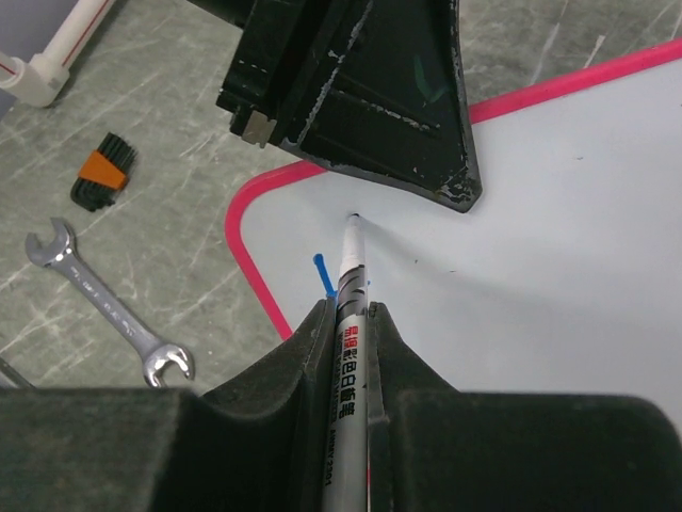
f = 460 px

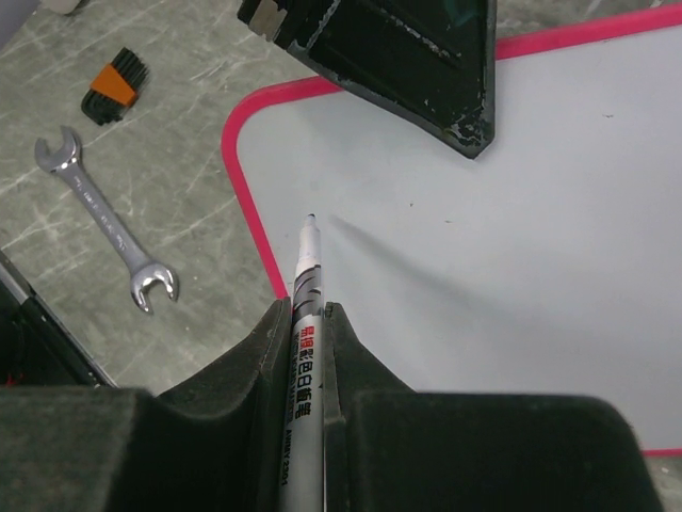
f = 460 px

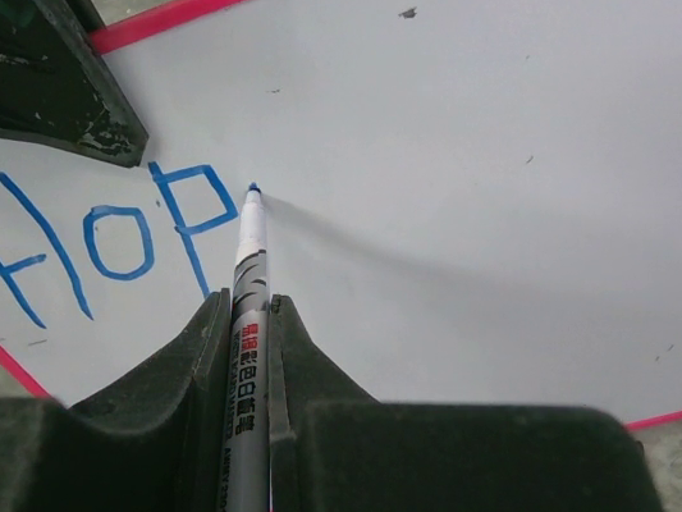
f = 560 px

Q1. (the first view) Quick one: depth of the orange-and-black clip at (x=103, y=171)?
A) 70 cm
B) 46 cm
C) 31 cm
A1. B)

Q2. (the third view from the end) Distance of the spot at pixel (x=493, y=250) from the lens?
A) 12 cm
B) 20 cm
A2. B)

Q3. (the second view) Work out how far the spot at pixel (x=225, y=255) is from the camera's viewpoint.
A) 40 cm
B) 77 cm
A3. A)

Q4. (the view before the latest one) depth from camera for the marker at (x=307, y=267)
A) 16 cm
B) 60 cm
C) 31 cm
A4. A)

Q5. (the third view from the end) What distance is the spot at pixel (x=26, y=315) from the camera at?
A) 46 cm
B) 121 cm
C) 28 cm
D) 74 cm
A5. A)

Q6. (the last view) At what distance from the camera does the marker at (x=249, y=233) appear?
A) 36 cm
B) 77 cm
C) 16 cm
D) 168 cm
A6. C)

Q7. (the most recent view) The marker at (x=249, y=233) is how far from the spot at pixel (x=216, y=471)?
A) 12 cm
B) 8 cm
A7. B)

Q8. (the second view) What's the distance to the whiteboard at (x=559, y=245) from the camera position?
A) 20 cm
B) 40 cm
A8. A)

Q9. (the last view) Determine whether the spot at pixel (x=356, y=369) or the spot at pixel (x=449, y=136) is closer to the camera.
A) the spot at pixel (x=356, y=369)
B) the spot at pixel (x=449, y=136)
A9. B)

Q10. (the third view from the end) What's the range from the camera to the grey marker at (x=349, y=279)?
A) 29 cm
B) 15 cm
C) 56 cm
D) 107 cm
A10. B)

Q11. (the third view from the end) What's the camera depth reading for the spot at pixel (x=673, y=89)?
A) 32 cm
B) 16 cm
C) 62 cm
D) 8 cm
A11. B)

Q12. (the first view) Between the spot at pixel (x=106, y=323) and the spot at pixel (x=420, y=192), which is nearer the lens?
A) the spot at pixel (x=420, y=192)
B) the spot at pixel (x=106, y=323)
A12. A)

